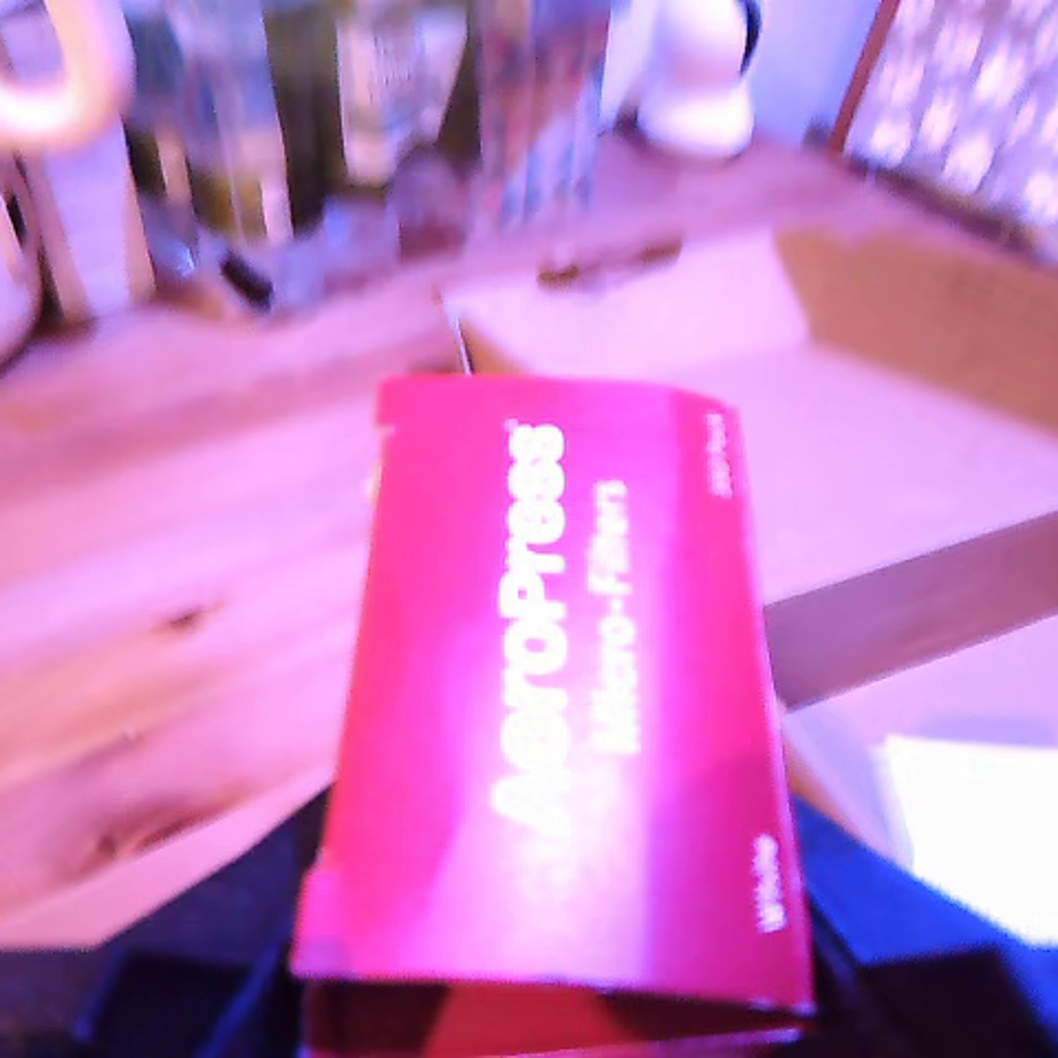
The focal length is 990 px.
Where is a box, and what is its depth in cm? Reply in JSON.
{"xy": [556, 869], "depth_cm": 7.1}
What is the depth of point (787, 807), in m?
0.076
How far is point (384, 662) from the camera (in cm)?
8.0
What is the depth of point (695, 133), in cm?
74.0
